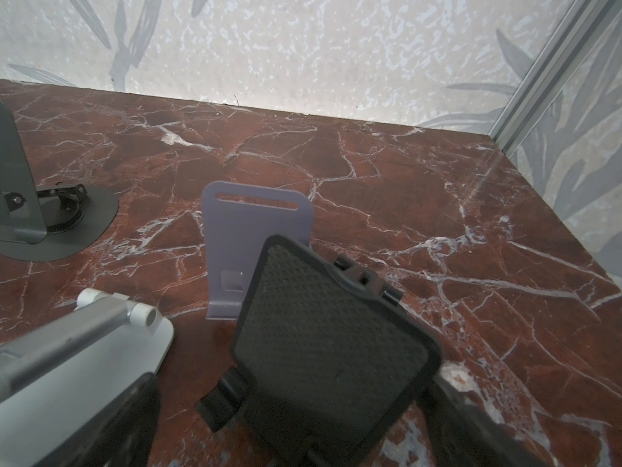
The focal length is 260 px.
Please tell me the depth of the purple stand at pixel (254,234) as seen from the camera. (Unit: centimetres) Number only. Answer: 13.9
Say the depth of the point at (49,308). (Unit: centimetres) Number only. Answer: 15.7
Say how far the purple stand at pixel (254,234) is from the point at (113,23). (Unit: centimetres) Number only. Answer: 40.8
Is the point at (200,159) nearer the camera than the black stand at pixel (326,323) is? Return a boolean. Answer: false
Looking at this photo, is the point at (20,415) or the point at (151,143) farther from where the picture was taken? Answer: point at (151,143)
